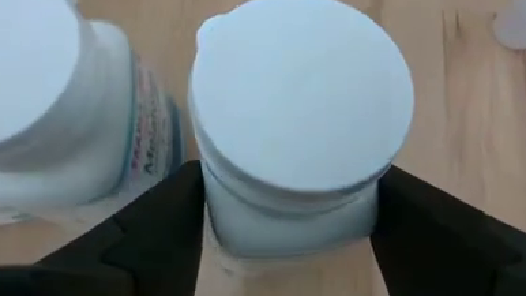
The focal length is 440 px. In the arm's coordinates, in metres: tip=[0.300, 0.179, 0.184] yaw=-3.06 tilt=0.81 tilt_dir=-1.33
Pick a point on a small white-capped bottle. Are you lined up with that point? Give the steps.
Small white-capped bottle: pixel (300, 97)
Going straight down, the gripper lands at: (283, 181)
Offset right in the image ≈ 0.007 m
Offset up in the image ≈ 0.003 m
Image right, in the arm's axes = (cos(yaw), sin(yaw)) = (cos(-3.06), sin(-3.06)) = (-0.997, -0.082)
Image up, in the arm's axes = (-sin(yaw), cos(yaw)) = (0.082, -0.997)
Move = offset right · image right + offset up · image up = 0.007 · (-0.997, -0.082) + 0.003 · (0.082, -0.997) = (-0.007, -0.004) m
New position = tip + move = (0.300, 0.179) + (-0.007, -0.004) = (0.293, 0.175) m
Length of the move = √((-0.007)² + (-0.004)²) = 0.008 m
Lined up (within 0.02 m)? 0.008 < 0.02, so yes
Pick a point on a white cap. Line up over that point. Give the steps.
White cap: pixel (0, 79)
Going straight down, the gripper lands at: (283, 181)
Offset right in the image ≈ -0.052 m
Offset up in the image ≈ 0.012 m
Image right, in the arm's axes = (cos(yaw), sin(yaw)) = (cos(-3.06), sin(-3.06)) = (-0.997, -0.082)
Image up, in the arm's axes = (-sin(yaw), cos(yaw)) = (0.082, -0.997)
Move = offset right · image right + offset up · image up = -0.052 · (-0.997, -0.082) + 0.012 · (0.082, -0.997) = (0.053, -0.008) m
New position = tip + move = (0.300, 0.179) + (0.053, -0.008) = (0.353, 0.171) m
Length of the move = √(0.053² + (-0.008)²) = 0.054 m
Already lined up (within 0.02 m)? 0.054 ≥ 0.02, so no
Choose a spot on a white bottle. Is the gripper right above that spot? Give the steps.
White bottle: pixel (34, 97)
Going straight down, the gripper lands at: (283, 181)
Offset right in the image ≈ -0.044 m
Offset up in the image ≈ 0.008 m
Image right, in the arm's axes = (cos(yaw), sin(yaw)) = (cos(-3.06), sin(-3.06)) = (-0.997, -0.082)
Image up, in the arm's axes = (-sin(yaw), cos(yaw)) = (0.082, -0.997)
Move = offset right · image right + offset up · image up = -0.044 · (-0.997, -0.082) + 0.008 · (0.082, -0.997) = (0.045, -0.004) m
New position = tip + move = (0.300, 0.179) + (0.045, -0.004) = (0.345, 0.175) m
Length of the move = √(0.045² + (-0.004)²) = 0.045 m
Lined up (within 0.02 m)? 0.045 ≥ 0.02, so no
